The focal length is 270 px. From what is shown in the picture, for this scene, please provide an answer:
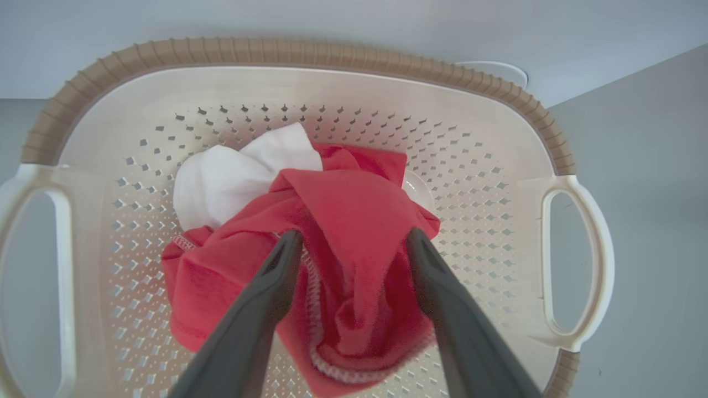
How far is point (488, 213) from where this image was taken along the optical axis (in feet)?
0.626

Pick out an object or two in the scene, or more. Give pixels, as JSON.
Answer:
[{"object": "basket", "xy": [276, 50]}, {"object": "red clothes", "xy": [354, 210]}]

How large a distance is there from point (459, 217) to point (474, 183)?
32 millimetres

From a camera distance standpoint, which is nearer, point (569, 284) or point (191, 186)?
point (191, 186)

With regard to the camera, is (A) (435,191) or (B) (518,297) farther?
(A) (435,191)

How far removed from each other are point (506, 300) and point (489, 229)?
0.049 metres

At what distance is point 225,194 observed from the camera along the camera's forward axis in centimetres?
16.7

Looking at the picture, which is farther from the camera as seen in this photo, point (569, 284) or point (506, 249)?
point (569, 284)

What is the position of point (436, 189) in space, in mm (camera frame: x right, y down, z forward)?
(70, -2, 229)

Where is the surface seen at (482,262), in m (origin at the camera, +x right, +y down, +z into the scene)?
(0.095, 0.052, 0.198)

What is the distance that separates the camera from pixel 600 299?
125 mm

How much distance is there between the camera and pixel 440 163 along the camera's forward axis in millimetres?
213

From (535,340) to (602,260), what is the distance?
69 mm

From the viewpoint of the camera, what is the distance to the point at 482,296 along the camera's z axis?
7.76 inches

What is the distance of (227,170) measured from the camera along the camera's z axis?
6.56 inches

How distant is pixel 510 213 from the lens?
0.576ft

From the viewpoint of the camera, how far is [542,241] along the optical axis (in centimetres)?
15.7

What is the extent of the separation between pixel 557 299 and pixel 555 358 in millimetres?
277
